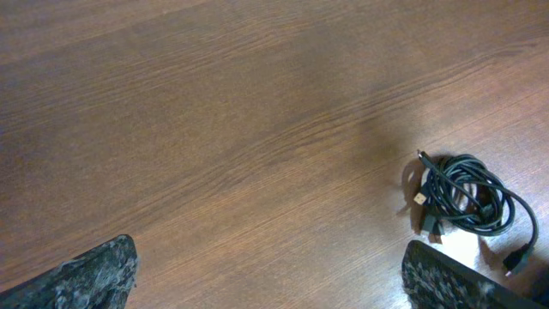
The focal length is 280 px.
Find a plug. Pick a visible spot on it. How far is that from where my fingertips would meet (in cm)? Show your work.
Where the fingertips would meet: pixel (272, 253), depth ≈ 9.5 cm
Plug: pixel (515, 262), depth ≈ 37.2 cm
Forward = object depth - fingertip depth = 37.2 - 9.5 = 27.7 cm
Right of the fingertips ≈ 32.6 cm
Down from the fingertips ≈ 11.1 cm
Total distance = sqrt(forward^2 + right^2 + down^2) = sqrt(27.7^2 + 32.6^2 + 11.1^2) = 44.2 cm
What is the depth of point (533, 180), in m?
0.428
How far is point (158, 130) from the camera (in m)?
0.374
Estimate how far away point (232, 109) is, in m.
0.393
